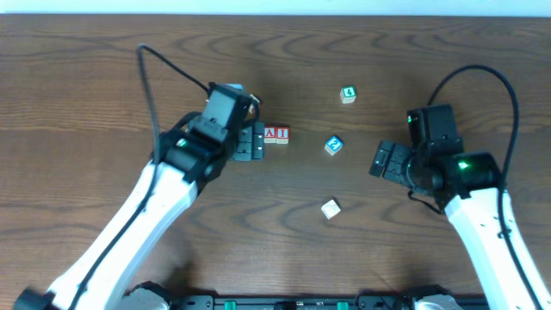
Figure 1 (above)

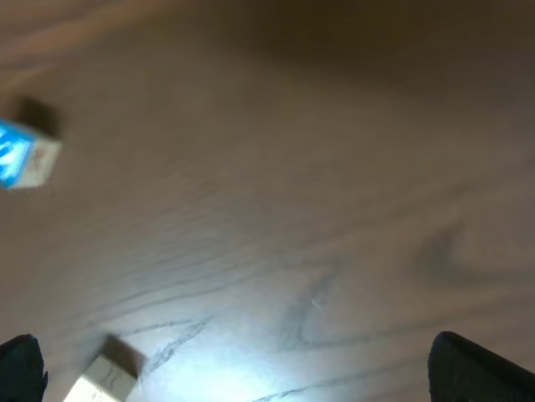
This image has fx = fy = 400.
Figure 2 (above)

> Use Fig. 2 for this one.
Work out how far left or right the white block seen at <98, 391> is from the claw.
0.078 m to the left.
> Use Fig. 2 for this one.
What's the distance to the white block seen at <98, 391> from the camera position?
About 0.231 m.
